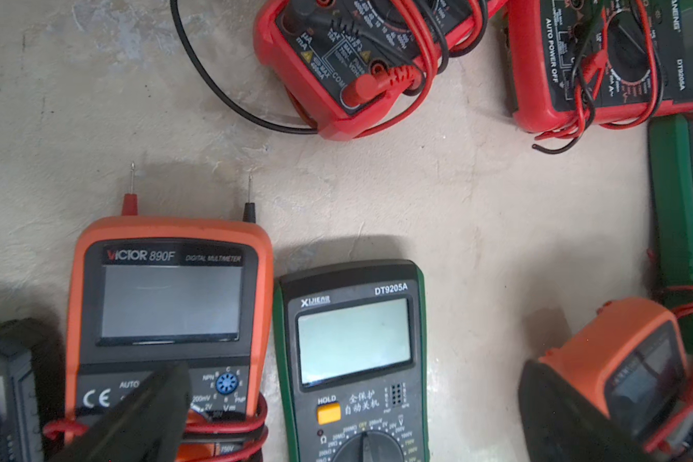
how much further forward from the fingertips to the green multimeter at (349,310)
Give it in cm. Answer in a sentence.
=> The along-axis distance from the fingertips to the green multimeter at (349,310) works out to 7.5 centimetres.
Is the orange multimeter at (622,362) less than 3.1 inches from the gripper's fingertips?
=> Nope.
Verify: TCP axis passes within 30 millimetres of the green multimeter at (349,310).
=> Nope.
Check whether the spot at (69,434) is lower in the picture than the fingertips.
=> Yep.
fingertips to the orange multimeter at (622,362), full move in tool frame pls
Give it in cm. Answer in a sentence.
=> Using the gripper's own axes, the move from the fingertips to the orange multimeter at (622,362) is 15.2 centimetres right, 8.6 centimetres down and 7.0 centimetres forward.
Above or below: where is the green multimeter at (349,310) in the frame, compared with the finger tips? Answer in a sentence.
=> The green multimeter at (349,310) appears above the finger tips in the frame.
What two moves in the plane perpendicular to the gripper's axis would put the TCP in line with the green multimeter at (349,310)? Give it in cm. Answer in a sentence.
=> The in-plane displacement from the gripper axis to the green multimeter at (349,310) amounts to 0.3 centimetres left and 5.2 centimetres down.
